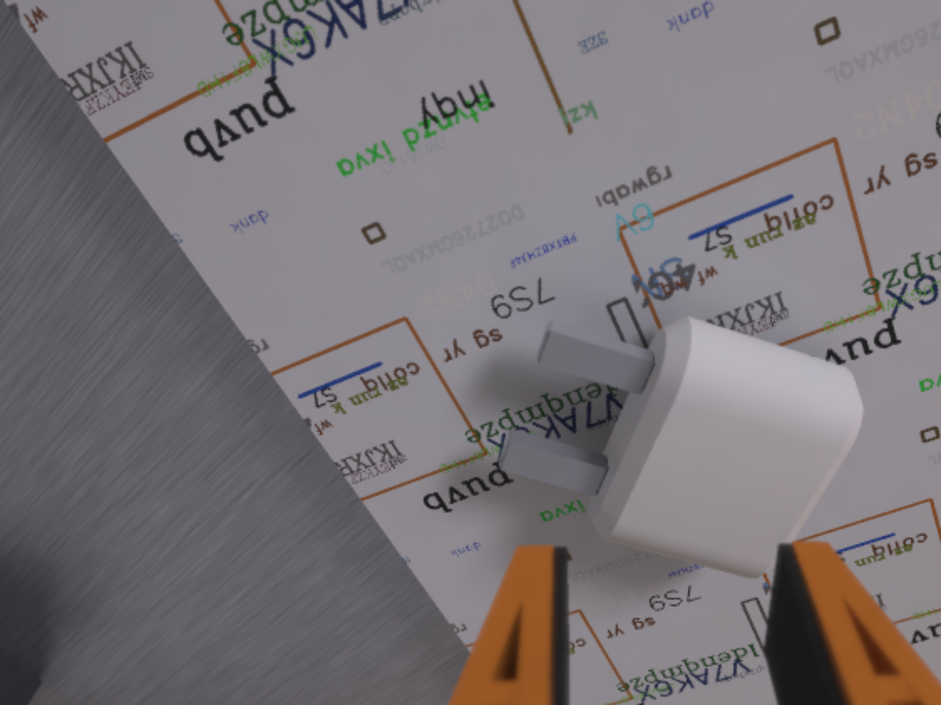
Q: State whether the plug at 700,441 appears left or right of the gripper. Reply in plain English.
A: The plug at 700,441? right.
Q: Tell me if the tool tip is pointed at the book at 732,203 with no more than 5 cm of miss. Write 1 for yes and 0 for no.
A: 1
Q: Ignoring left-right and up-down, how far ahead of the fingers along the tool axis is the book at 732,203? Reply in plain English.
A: Looks like 6.6 cm.
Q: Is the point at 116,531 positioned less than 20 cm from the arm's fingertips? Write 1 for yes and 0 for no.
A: 1
